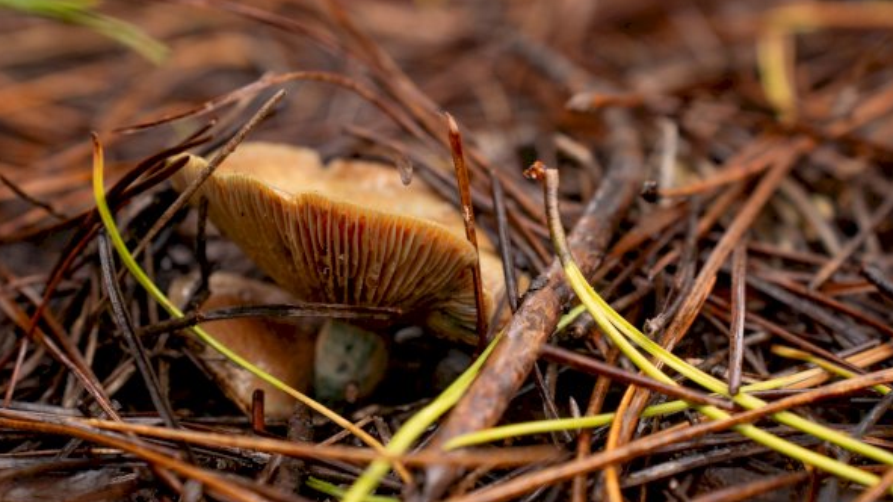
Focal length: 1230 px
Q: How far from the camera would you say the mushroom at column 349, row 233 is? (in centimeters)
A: It's roughly 20.9 cm from the lens.
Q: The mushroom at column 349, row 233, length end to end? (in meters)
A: Maybe 0.062 m.
